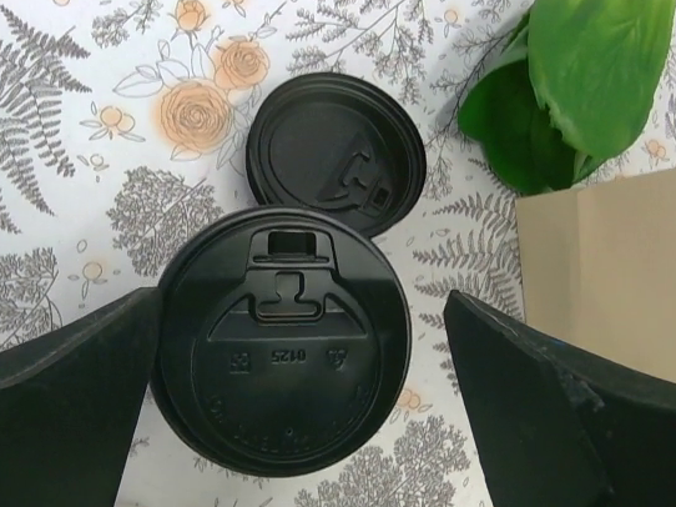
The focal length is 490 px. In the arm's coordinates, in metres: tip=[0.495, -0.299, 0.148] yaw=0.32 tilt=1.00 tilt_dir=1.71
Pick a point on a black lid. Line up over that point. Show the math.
Black lid: pixel (283, 356)
Where the gripper would land: (297, 301)
Gap right in the picture ≈ -0.003 m
Gap up in the picture ≈ -0.017 m
Picture right, in the arm's axes = (cos(yaw), sin(yaw)) = (cos(0.32), sin(0.32)) = (0.949, 0.315)
Picture up, in the arm's axes = (-sin(yaw), cos(yaw)) = (-0.315, 0.949)
Move = gap right * picture right + gap up * picture up = -0.003 * (0.949, 0.315) + (-0.017) * (-0.315, 0.949) = (0.003, -0.017) m
New position = tip + move = (0.495, -0.299) + (0.003, -0.017) = (0.498, -0.316) m
Length of the move = sqrt(0.003^2 + (-0.017)^2) = 0.017 m
Lined up to begin with (within 0.02 m)? 0.017 < 0.02, so yes
